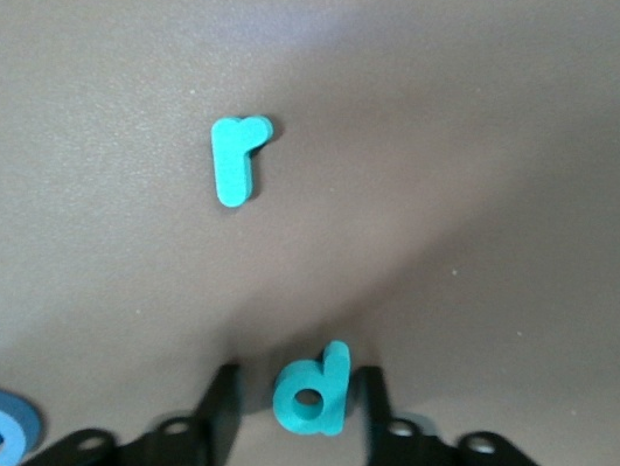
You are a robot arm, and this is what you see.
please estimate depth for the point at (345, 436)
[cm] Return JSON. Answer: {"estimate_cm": 16}
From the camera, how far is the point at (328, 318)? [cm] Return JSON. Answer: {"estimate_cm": 15}
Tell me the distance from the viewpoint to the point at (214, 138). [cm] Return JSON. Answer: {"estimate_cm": 13}
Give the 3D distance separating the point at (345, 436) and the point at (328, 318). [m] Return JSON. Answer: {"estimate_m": 0.05}
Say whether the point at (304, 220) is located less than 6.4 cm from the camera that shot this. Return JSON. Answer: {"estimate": false}
